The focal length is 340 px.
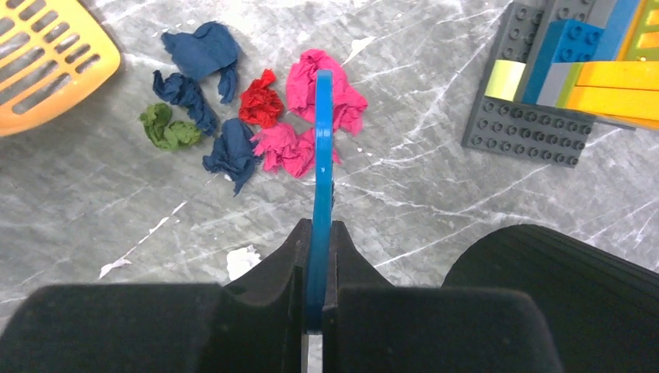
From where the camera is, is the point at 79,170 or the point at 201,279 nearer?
the point at 79,170

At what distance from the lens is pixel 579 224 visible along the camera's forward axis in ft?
1.28

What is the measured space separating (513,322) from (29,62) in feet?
1.11

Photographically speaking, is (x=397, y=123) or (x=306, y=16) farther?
(x=397, y=123)

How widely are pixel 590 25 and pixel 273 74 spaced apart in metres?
0.24

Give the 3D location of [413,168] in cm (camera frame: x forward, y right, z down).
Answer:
(33.0, 7.6, -1.6)

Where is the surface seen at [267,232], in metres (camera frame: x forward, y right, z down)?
(0.322, -0.065, 0.046)

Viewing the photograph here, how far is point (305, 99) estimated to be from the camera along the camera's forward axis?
0.891 feet

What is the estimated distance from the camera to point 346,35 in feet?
0.93

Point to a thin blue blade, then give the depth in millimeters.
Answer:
(322, 140), 162 millimeters

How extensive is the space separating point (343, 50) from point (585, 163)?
0.966ft

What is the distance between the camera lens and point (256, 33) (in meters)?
0.27

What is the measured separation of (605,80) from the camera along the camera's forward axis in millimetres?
212

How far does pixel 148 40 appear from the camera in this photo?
25.9 cm

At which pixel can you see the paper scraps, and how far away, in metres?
(259, 105), 0.263 metres

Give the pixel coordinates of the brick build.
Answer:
(576,85)

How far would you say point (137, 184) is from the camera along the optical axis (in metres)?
0.29

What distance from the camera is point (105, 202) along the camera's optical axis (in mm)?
287

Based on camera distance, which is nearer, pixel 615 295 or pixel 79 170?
pixel 615 295

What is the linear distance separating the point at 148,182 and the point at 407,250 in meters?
0.26
